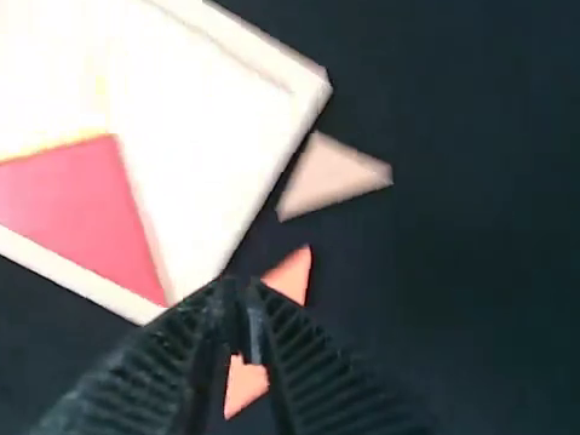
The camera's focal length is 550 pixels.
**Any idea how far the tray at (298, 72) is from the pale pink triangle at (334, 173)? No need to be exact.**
They're about 4 cm apart.

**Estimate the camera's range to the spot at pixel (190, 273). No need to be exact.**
Depth: 21 cm.

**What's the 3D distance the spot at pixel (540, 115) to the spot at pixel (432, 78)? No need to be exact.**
Straight line: 5 cm.

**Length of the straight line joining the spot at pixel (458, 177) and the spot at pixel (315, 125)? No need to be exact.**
My estimate is 6 cm.

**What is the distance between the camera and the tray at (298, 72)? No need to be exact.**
It's about 21 cm away.

